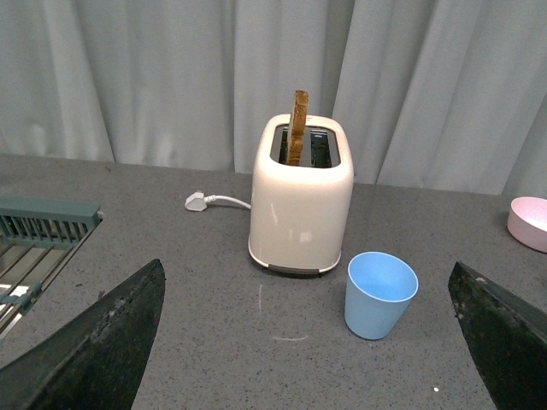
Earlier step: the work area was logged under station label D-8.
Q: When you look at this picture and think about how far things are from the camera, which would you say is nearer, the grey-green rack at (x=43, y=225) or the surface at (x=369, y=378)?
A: Looking at the grey-green rack at (x=43, y=225) and the surface at (x=369, y=378), what sits nearer the lens is the surface at (x=369, y=378).
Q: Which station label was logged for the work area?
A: Station D-8
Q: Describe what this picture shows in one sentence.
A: A cream-coloured toaster with a brown slice sticking out of it stands on a dark grey surface, with a light blue cup, a pink container, a white plug and a grey-green rack around it and a pale curtain behind.
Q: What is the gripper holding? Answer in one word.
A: Nothing
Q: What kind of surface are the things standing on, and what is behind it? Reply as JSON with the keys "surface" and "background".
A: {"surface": "dark grey speckled surface", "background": "pale grey curtain"}
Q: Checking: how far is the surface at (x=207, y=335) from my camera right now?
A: The camera sees the surface at (x=207, y=335) at a depth of 40.1 centimetres.
